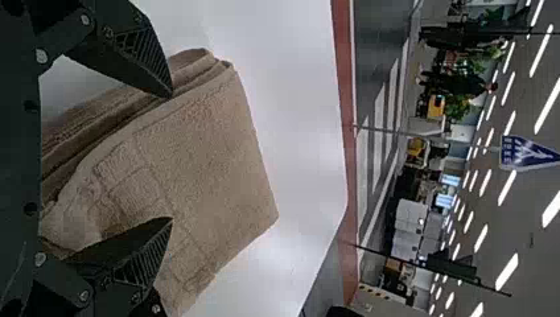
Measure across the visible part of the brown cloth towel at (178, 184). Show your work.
Actual span ~ 16.9 cm
Edge pixels: (59, 246), (258, 144)
Apparent span = sqrt((258 - 59)**2 + (246 - 144)**2) = 224 px
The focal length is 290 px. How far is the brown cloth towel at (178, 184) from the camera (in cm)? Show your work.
Distance from the camera = focal length * actual span / apparent span = 290 * 16.9 / 224 = 21.9 cm
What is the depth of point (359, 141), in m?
4.003
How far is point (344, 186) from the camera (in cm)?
77.4
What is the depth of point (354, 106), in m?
3.459
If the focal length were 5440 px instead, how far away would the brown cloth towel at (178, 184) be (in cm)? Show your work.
Distance from the camera = focal length * actual span / apparent span = 5440 * 16.9 / 224 = 410.4 cm
